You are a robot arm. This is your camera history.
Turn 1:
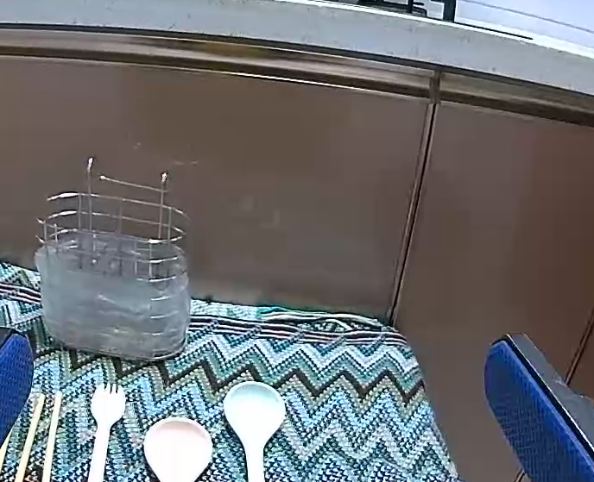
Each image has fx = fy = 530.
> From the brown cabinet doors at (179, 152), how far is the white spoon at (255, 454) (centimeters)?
31.6 cm
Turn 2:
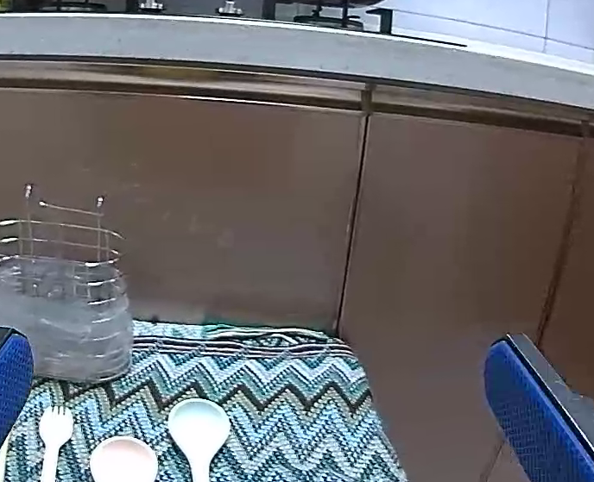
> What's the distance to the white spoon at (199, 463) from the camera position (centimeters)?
38.9 cm
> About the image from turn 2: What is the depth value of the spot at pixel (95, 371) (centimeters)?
46.0 cm
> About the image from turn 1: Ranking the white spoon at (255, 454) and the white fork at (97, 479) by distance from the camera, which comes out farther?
The white spoon
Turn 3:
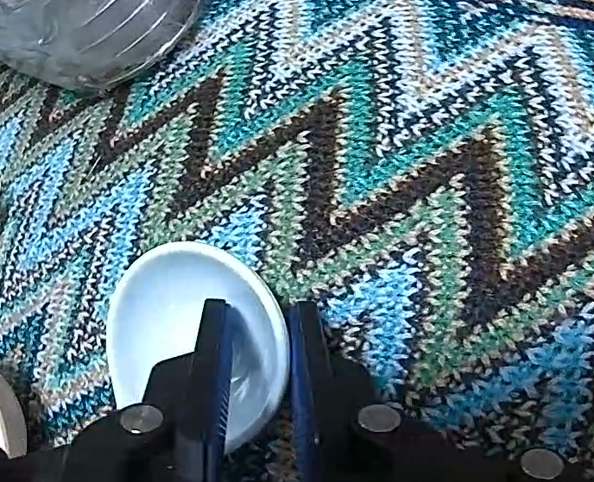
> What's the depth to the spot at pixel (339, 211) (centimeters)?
13.3 cm
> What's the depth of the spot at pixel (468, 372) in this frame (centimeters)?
10.8 cm
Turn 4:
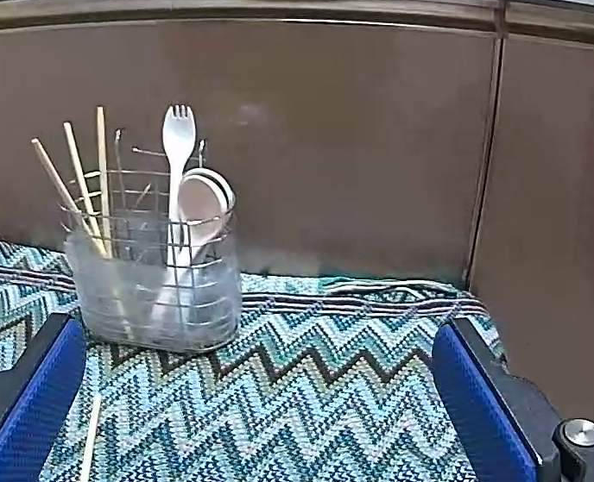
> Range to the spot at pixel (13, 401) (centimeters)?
8.1 cm
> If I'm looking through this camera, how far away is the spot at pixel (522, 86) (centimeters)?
45.2 cm
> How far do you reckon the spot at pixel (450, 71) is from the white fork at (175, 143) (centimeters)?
25.2 cm
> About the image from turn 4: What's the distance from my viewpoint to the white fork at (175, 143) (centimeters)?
42.7 cm
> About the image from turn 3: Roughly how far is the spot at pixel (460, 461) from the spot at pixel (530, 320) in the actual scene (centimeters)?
4.3 cm
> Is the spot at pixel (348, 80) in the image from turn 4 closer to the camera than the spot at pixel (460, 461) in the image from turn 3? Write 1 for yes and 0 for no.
0
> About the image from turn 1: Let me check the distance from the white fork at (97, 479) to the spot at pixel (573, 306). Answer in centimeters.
59.2 cm
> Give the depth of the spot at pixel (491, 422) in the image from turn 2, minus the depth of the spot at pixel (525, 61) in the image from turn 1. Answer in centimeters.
23.4 cm
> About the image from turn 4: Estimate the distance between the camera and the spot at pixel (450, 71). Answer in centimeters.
45.0 cm
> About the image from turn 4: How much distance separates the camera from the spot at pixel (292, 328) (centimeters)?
47.3 cm
